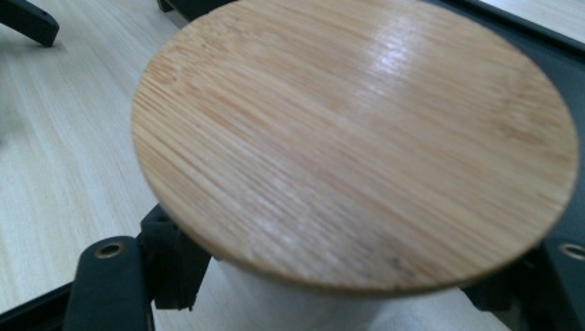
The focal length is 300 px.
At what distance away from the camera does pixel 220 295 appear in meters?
0.13

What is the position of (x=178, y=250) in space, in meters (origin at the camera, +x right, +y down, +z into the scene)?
(-0.026, 0.020, 0.070)

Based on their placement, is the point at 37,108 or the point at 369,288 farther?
the point at 37,108

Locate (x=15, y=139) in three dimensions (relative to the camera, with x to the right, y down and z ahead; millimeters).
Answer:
(-164, -15, 176)

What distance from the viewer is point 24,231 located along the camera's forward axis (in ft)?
0.47

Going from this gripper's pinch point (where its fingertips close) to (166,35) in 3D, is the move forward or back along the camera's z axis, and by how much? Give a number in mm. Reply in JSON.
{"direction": "forward", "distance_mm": 130}

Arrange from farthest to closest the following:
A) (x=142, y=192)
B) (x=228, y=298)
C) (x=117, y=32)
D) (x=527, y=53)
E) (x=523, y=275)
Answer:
1. (x=117, y=32)
2. (x=527, y=53)
3. (x=142, y=192)
4. (x=228, y=298)
5. (x=523, y=275)

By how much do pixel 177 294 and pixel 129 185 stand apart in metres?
0.11

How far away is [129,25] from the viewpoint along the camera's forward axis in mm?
251

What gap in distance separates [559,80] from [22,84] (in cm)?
36.7

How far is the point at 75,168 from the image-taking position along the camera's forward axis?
0.16 meters

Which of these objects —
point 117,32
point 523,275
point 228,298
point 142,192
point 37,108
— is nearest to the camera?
point 523,275

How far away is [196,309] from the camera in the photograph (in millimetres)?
124

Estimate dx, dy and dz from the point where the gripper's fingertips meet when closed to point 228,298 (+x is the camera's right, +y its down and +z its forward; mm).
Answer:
(-36, 50, 14)

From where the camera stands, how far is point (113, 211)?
5.88 inches

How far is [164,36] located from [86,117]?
0.10 m

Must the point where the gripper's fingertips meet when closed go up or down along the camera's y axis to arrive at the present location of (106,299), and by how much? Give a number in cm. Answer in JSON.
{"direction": "down", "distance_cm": 1.7}

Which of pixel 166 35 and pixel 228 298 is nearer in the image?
pixel 228 298

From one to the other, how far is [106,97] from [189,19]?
86mm

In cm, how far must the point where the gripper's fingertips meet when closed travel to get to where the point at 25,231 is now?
14.2

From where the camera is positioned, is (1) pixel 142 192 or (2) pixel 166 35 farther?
(2) pixel 166 35

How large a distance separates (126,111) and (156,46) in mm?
73

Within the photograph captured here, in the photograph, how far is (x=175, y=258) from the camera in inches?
2.76

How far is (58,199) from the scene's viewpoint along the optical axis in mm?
153

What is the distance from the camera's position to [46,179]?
0.16 metres

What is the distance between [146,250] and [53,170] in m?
0.14

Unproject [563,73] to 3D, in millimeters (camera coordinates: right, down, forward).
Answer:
(187, -63, 205)
